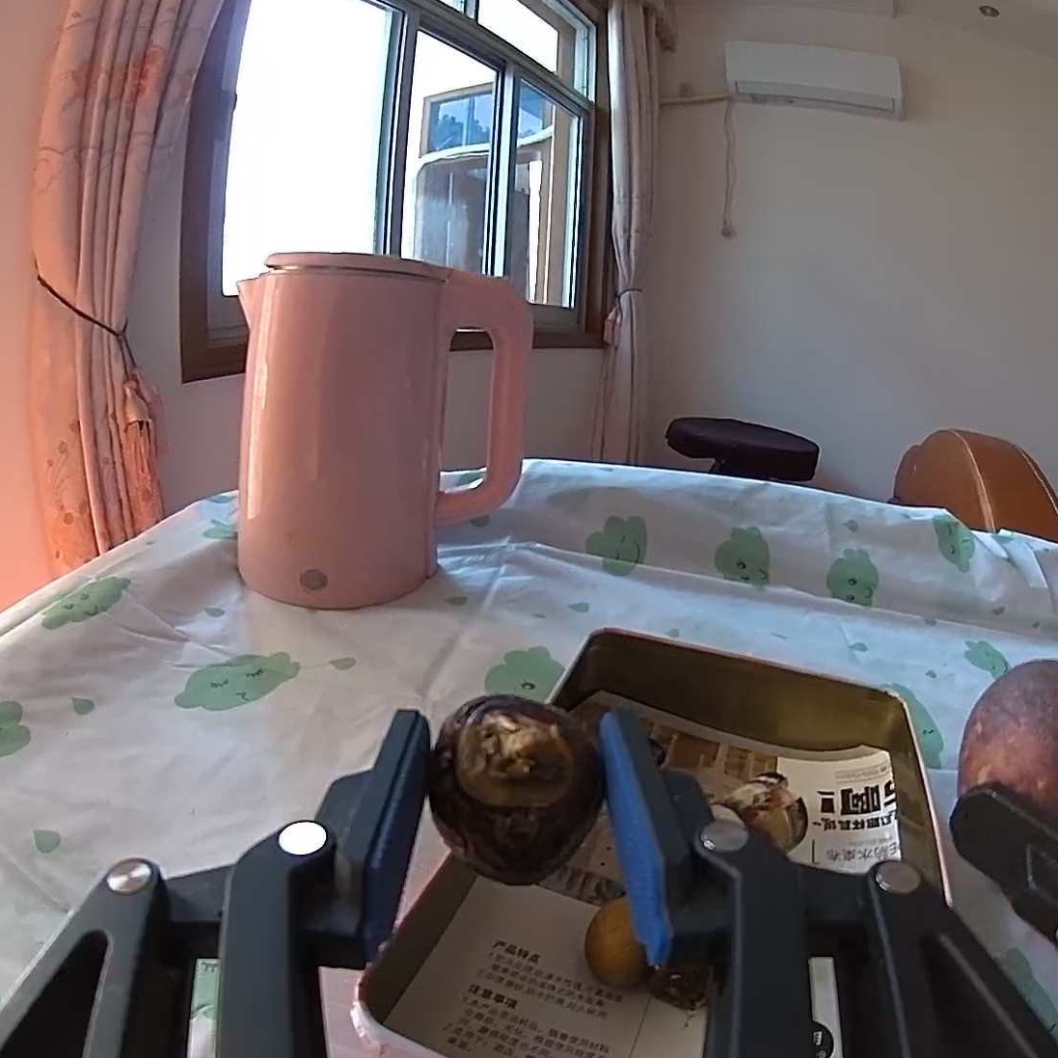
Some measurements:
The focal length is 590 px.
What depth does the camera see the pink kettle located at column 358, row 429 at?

0.330 m

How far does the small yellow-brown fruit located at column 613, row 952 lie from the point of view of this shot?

0.141 m

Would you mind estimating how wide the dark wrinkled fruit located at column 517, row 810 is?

0.036 m

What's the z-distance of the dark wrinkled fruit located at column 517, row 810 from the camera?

0.105 m

